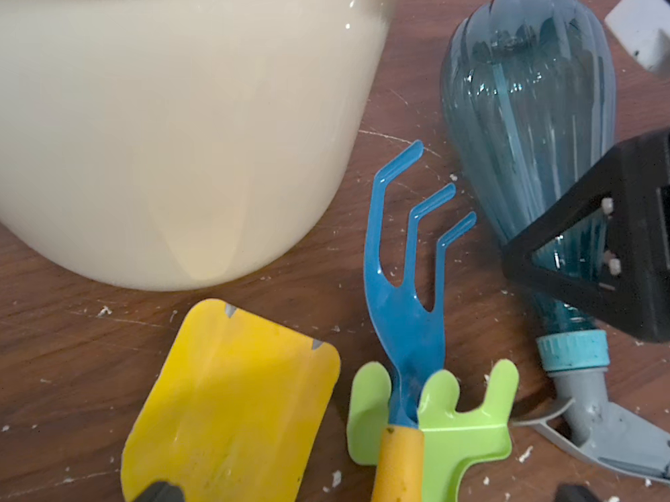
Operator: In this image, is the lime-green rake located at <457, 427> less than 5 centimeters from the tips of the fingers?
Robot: no
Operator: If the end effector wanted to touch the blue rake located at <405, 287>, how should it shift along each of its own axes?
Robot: 2.0 centimeters right / 2.9 centimeters down / 11.5 centimeters forward
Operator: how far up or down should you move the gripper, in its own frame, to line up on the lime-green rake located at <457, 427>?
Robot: 6.9 centimeters down
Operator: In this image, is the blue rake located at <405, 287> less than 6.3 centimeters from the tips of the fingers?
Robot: no
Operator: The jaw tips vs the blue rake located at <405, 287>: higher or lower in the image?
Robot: lower
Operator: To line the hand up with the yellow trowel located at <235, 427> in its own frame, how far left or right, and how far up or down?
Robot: 5.3 centimeters left / 6.4 centimeters down
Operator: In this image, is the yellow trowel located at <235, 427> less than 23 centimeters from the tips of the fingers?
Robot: yes
